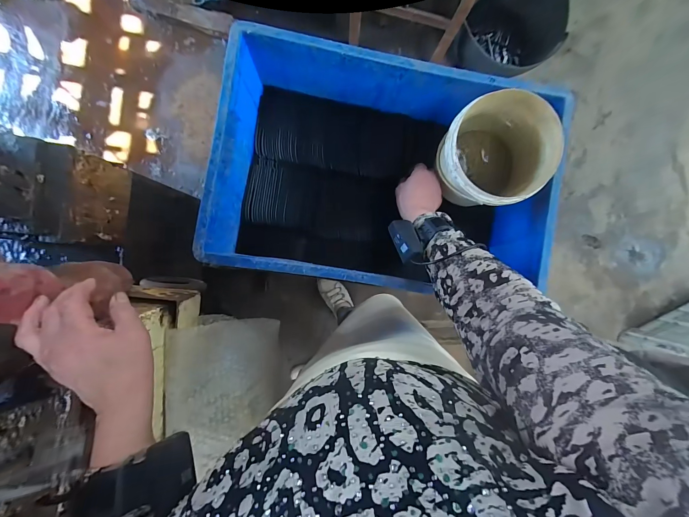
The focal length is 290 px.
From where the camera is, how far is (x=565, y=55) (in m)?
1.32

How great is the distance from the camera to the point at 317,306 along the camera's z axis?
1.19 meters

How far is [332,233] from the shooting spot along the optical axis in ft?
1.88

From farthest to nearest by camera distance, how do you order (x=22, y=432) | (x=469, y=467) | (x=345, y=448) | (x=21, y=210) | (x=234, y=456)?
(x=21, y=210)
(x=22, y=432)
(x=234, y=456)
(x=345, y=448)
(x=469, y=467)

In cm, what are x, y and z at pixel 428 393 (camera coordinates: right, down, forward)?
(5.4, 8.8, 18.9)

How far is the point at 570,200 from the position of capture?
4.503 ft

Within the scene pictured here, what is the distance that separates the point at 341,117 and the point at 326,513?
0.58m

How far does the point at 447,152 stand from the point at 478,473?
41.1 centimetres

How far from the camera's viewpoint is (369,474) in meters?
0.15

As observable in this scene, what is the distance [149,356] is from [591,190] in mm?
1745

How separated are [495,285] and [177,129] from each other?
134.4 centimetres

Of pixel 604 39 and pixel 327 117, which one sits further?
pixel 604 39

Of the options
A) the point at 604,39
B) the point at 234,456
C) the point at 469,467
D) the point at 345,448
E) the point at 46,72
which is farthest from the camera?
the point at 604,39

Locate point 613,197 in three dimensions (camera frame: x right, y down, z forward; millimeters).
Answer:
(1239, -280, 1348)

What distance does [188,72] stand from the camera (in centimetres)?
117.9

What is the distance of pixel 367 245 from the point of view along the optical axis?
0.58 metres

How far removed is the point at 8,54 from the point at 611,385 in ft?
6.41

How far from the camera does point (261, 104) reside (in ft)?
1.78

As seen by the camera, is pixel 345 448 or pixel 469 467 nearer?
pixel 469 467

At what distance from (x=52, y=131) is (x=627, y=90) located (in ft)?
7.78

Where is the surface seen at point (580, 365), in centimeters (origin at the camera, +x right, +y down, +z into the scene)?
(14.2, 6.4, 17.5)

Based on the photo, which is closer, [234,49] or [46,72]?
[234,49]

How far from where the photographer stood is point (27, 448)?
410 millimetres
